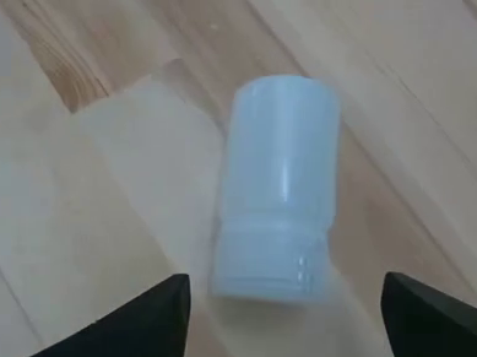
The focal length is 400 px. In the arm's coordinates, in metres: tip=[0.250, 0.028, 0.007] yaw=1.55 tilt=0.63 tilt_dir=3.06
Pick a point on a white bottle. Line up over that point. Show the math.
White bottle: at (277, 195)
Going straight down, the gripper lands at: (288, 290)
Offset right in the picture ~ -0.004 m
Offset up in the picture ~ 0.025 m
Picture right, in the arm's axes = (cos(yaw), sin(yaw)) = (cos(1.55), sin(1.55)) = (0.021, 1.000)
Picture up, in the arm's axes = (-sin(yaw), cos(yaw)) = (-1.000, 0.021)
Move = offset right * picture right + offset up * picture up = -0.004 * (0.021, 1.000) + 0.025 * (-1.000, 0.021) = (-0.025, -0.003) m
Goal = tip + move = (0.250, 0.028) + (-0.025, -0.003) = (0.225, 0.025) m
Distance to move = sqrt((-0.025)**2 + (-0.003)**2) = 0.025 m
Lined up before the move (within 0.02 m)? 0.025 >= 0.02, so no
